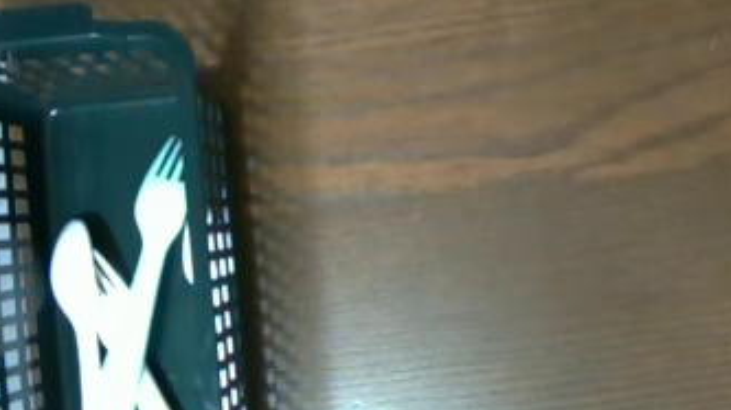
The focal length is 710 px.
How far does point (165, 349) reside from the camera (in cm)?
37.4

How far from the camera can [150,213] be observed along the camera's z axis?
0.363 metres

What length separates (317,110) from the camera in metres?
0.371

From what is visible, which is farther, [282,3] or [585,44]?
[282,3]

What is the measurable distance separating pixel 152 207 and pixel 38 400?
11.4 cm

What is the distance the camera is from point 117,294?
37.2cm

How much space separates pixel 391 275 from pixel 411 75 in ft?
0.334

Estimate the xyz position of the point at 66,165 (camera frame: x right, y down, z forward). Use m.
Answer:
(-0.155, -0.020, 0.386)

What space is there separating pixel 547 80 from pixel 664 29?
62 mm

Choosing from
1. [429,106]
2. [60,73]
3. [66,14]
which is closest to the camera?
[66,14]

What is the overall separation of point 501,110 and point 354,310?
0.126m

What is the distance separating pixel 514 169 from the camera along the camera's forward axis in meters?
0.355

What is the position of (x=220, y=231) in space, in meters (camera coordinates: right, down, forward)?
(-0.067, 0.013, 0.337)

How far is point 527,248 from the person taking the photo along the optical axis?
0.353 m

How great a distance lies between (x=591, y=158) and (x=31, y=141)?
28.5 centimetres

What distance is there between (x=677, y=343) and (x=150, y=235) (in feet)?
0.879

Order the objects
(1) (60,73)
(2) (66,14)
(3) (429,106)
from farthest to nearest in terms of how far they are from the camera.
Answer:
1. (3) (429,106)
2. (1) (60,73)
3. (2) (66,14)

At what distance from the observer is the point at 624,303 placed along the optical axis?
345 mm

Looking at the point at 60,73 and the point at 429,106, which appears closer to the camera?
the point at 60,73

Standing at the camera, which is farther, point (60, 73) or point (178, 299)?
point (178, 299)

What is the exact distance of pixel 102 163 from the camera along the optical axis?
1.255ft

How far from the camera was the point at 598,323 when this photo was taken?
347 millimetres

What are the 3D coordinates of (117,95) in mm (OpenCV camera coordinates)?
(-124, -55, 372)
